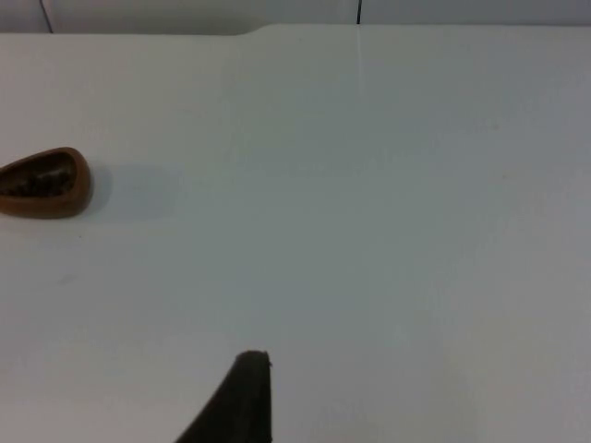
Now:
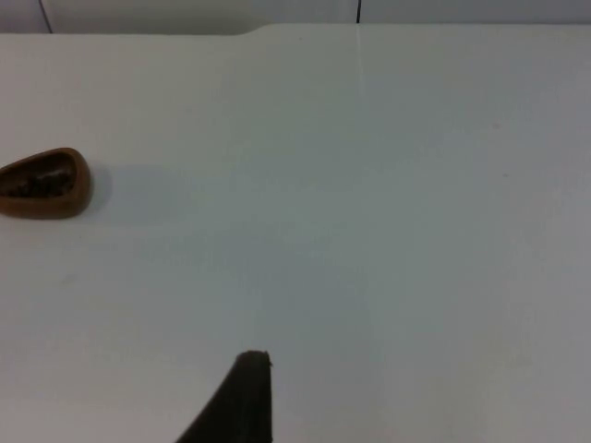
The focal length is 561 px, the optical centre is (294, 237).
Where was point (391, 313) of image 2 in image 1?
[390, 313]
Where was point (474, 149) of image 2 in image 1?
[473, 150]
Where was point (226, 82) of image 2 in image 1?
[226, 82]
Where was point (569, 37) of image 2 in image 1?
[569, 37]
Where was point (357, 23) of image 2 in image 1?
[358, 24]
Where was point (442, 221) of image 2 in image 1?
[442, 221]
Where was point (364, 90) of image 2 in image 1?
[364, 91]
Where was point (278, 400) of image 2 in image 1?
[277, 399]
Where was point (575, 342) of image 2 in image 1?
[574, 343]
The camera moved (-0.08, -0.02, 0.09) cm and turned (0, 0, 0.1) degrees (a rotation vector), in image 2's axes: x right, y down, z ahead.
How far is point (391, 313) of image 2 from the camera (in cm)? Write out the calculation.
Match in image 1: (390, 313)
Lens distortion: small
Corrected for the turn = (390, 313) rotated by (0, 0, -0.1) degrees = (390, 313)
Shift in x = 390 - 391 = -1 px, too small to triangulate
Estimated depth ≈ 45.0 cm
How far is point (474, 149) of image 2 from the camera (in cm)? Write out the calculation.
Match in image 1: (473, 150)
Lens distortion: small
Corrected for the turn = (473, 150) rotated by (0, 0, -0.1) degrees = (473, 150)
Shift in x = 473 - 474 = -1 px, too small to triangulate
Estimated depth ≈ 57.7 cm
